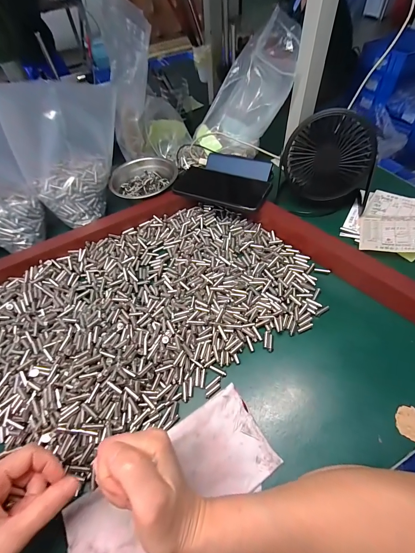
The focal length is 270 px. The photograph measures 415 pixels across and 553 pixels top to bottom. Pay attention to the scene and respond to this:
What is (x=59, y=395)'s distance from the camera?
29.2cm

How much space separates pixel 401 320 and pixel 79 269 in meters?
0.464

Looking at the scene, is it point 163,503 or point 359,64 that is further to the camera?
point 359,64

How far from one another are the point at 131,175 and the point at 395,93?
1872mm

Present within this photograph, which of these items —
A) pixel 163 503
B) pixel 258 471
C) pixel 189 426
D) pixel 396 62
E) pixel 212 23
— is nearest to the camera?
pixel 163 503

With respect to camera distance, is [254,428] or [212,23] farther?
[212,23]

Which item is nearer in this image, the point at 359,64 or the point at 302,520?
the point at 302,520

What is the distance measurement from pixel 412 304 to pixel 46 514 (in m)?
0.411

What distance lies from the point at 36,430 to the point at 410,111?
2179 millimetres

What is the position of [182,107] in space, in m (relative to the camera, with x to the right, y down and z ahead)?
(-0.058, -0.392, 0.622)

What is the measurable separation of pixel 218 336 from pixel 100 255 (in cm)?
24.0

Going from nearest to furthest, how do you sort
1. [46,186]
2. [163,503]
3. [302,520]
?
[163,503], [302,520], [46,186]

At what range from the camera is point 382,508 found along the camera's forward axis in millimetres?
193

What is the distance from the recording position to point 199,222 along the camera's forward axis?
0.466 m

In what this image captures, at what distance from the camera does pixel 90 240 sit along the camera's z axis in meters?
0.448

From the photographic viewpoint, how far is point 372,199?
0.457 m

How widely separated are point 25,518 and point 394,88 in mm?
2255

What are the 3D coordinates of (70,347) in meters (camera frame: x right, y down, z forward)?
(-0.169, 0.088, 0.331)

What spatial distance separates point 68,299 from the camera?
39.8 centimetres

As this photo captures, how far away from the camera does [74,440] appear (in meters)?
0.271

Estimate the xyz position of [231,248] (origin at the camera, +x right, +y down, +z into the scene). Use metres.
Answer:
(0.038, -0.044, 0.422)

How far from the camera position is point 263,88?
0.483 metres

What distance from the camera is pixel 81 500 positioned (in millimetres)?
251
